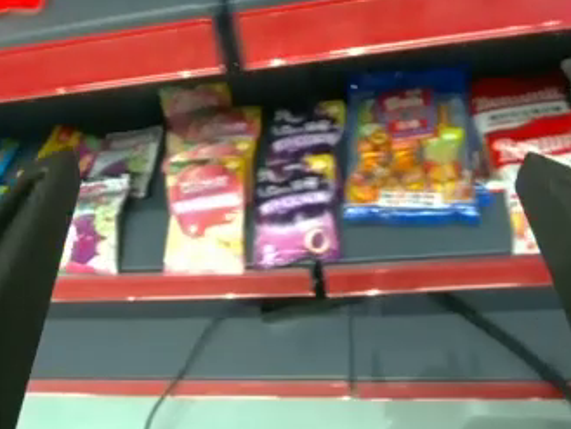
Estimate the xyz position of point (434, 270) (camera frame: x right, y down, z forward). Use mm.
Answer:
(178, 67, 701)

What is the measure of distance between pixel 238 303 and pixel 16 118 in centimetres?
52.9

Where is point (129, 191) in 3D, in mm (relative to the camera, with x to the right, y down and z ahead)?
(-229, -32, 829)

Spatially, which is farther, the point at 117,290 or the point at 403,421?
the point at 403,421

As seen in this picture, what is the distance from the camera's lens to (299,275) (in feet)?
2.409

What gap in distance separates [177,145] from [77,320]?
1.758 feet

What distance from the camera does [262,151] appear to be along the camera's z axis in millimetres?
818

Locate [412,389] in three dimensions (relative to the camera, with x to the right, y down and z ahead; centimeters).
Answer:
(21.9, 30.5, 101.9)

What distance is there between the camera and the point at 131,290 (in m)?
0.797

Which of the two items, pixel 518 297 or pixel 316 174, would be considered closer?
pixel 316 174

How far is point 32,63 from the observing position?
1.389 feet

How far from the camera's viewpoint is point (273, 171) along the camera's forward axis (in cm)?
79.5

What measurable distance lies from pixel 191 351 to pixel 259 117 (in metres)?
0.507

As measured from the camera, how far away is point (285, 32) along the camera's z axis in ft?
1.256

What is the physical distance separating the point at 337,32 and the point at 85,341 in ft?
3.205

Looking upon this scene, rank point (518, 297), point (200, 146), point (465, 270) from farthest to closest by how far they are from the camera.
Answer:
point (518, 297) > point (200, 146) > point (465, 270)

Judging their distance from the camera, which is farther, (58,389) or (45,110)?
(58,389)

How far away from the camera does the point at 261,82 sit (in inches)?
33.18

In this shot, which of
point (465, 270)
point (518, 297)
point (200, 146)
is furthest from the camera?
point (518, 297)

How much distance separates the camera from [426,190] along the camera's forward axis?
2.332 feet

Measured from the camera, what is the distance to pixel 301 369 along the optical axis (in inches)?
41.78

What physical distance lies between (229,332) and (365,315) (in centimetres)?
26.0

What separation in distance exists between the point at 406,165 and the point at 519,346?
46.8 centimetres
